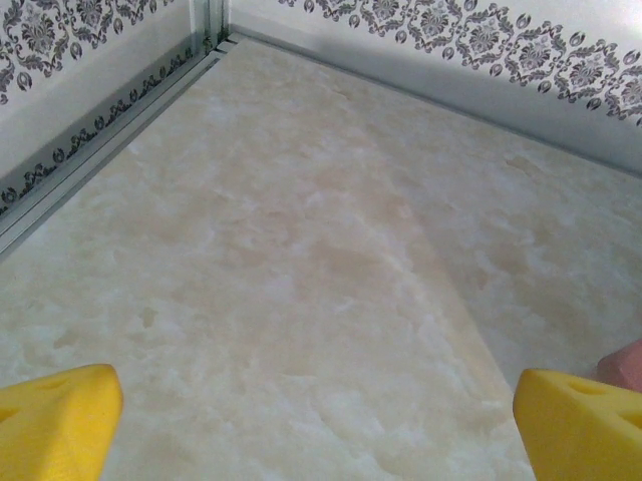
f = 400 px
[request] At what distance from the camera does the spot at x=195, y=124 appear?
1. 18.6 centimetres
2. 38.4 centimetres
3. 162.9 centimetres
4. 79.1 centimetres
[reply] 2
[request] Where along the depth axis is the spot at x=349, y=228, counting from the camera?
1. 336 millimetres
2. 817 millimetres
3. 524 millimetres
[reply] 1
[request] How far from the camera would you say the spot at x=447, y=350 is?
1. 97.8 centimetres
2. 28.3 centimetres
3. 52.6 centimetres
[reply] 2
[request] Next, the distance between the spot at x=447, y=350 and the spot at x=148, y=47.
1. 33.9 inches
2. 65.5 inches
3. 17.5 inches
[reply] 3
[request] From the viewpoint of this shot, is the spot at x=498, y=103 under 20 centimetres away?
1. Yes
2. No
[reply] 2
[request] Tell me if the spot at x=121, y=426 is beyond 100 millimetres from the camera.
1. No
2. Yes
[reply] 2
